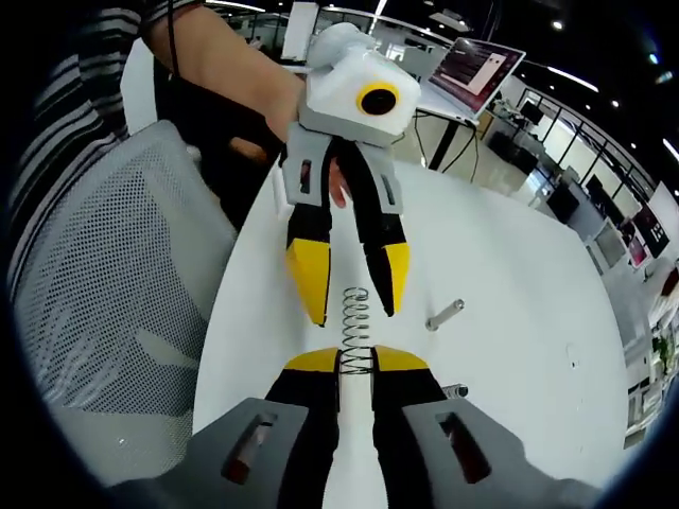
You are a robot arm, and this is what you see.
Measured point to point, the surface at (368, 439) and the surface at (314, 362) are 5.5 inches apart.
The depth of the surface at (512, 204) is 20.4 inches.
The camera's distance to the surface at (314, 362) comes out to 3.5 inches.
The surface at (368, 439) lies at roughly 5.9 inches from the camera.
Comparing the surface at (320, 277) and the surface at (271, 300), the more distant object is the surface at (271, 300).
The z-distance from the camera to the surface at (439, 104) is 16.6 inches.
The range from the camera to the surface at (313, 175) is 5.3 inches.
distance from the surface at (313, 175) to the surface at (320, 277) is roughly 2.5 inches
